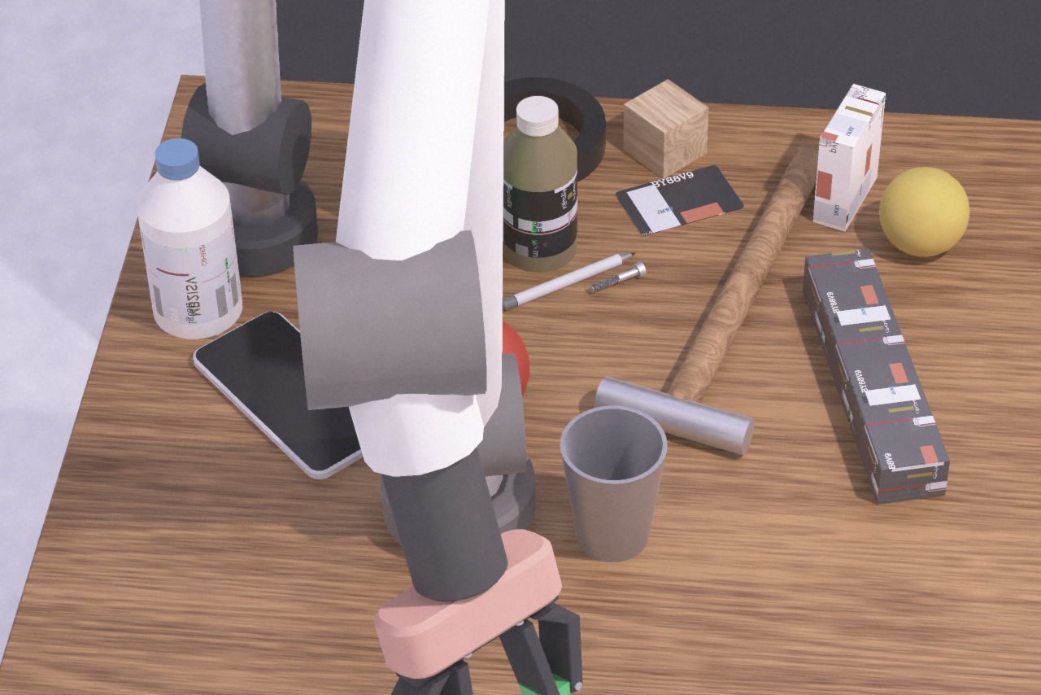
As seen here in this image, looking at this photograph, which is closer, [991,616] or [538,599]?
[538,599]

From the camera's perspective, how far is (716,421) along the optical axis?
6.065ft

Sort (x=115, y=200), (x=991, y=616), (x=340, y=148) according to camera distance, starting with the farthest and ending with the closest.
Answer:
(x=115, y=200)
(x=340, y=148)
(x=991, y=616)

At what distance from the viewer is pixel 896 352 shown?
1879 mm

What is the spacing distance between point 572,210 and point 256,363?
0.26 meters

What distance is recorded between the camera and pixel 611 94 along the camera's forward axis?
2.53 metres

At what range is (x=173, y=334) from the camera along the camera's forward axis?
1953 mm

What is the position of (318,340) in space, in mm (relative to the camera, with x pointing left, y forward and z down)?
(95, 1250, -3)

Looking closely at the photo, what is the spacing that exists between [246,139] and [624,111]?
31.5cm

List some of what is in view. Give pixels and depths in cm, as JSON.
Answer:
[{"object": "box", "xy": [848, 157], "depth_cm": 197.2}, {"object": "bottle", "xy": [539, 190], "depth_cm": 193.9}]

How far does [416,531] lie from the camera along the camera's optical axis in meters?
1.32

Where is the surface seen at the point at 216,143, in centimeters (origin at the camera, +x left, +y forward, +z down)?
(22.0, 192.9, -14.7)

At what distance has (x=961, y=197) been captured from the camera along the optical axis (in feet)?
6.46

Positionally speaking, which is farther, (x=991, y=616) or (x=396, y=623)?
(x=991, y=616)

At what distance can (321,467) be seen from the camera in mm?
1847

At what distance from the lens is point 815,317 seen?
1.95 m

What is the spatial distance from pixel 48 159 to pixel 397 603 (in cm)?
222.6

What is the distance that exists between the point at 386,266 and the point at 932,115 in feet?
3.13
